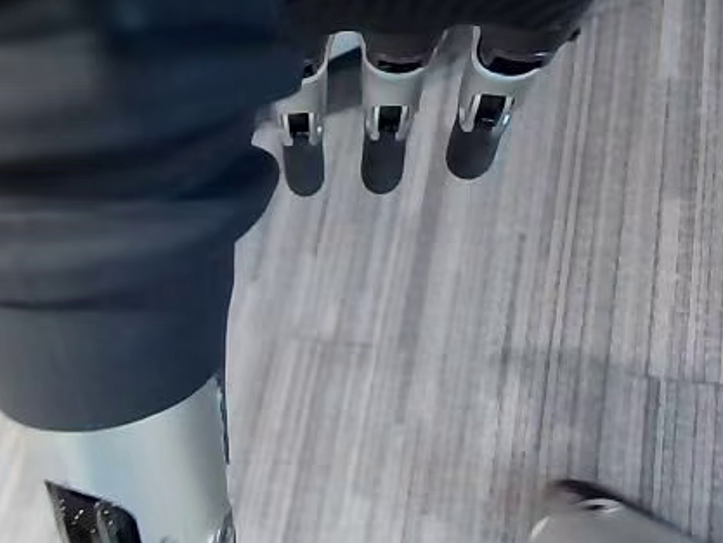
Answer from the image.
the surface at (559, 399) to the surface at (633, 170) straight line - 27.0 centimetres.
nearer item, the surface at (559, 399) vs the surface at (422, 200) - The surface at (559, 399).
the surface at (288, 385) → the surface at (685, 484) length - 45.8 centimetres.
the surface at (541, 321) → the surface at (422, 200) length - 23.4 centimetres.
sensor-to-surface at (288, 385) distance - 73.2 centimetres.
